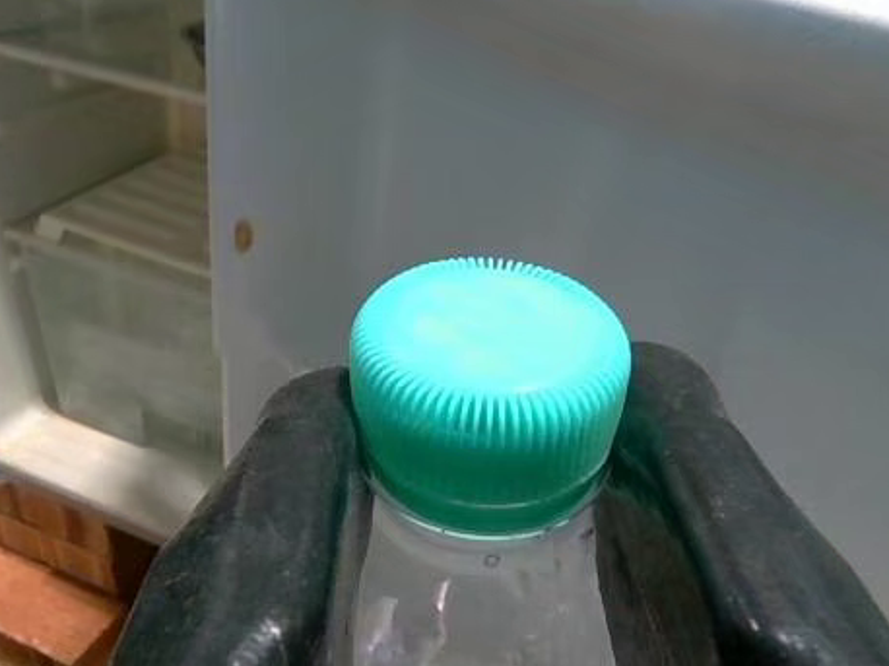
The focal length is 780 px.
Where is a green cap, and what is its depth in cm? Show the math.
Location: (488, 364)
Edges: (354, 397), (624, 397)
Span in pixels = 624 - 354 = 270 px
Actual span ≈ 2.7 cm
Distance = focal length × actual span / span in pixels = 780 × 2.7 / 270 = 7.8 cm
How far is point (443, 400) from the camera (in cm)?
7.2
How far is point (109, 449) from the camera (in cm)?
82.2
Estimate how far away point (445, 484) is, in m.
0.07
